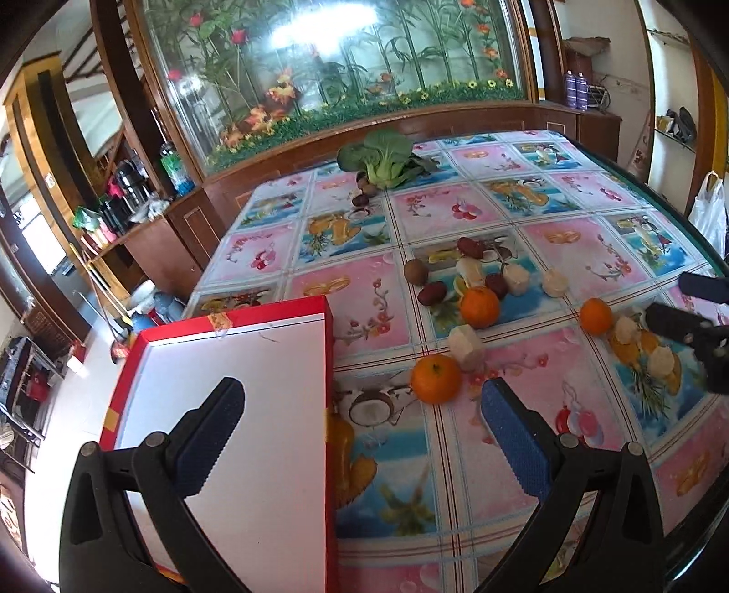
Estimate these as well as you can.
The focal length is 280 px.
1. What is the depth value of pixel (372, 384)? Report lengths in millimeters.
Roughly 204 mm
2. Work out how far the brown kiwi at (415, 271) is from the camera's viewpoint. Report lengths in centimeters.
Roughly 25.1 cm
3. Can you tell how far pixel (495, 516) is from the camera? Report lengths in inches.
Roughly 4.5 in
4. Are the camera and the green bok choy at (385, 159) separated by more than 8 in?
Yes
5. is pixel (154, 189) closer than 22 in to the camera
No
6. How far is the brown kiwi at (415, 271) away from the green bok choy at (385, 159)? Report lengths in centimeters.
Roughly 23.9 cm
